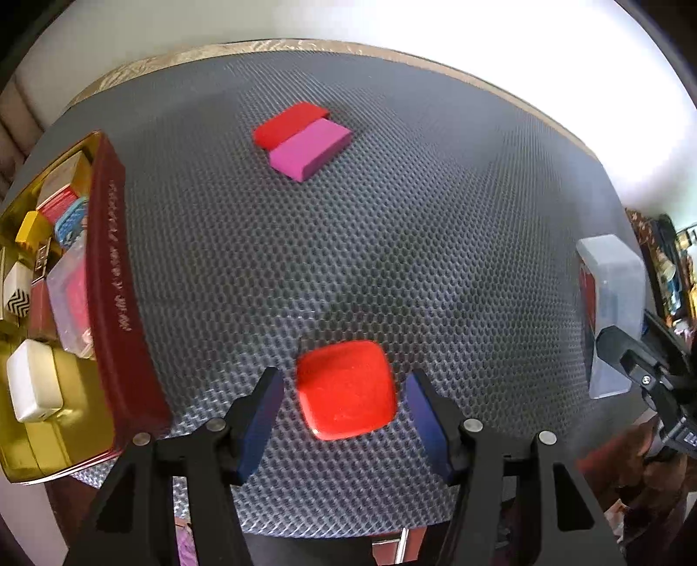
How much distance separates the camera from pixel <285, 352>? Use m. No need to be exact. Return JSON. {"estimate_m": 0.14}
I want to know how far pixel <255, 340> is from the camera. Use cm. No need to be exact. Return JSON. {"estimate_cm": 14}
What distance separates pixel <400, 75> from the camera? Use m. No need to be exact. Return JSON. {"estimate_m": 0.24}
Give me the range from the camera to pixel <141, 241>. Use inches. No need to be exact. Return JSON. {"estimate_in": 5}
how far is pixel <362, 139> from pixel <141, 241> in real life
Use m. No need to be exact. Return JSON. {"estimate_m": 0.18}
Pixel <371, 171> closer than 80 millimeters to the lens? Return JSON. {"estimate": false}
